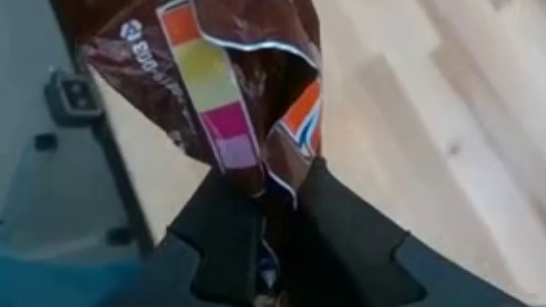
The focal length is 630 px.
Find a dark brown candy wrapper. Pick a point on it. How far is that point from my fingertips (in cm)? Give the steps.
Where the fingertips would meet: at (286, 187), depth ≈ 10.9 cm
Dark brown candy wrapper: at (182, 0), depth ≈ 8.4 cm
Ahead = object depth - fingertip depth = 8.4 - 10.9 = -2.5 cm
Right of the fingertips ≈ -1.6 cm
Down from the fingertips ≈ -2.9 cm
Distance = √(ahead² + right² + down²) = √((-2.5)² + (-1.6)² + (-2.9)²) = 4.1 cm
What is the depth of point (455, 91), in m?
0.460
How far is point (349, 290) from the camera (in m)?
0.068
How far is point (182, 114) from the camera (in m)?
0.089
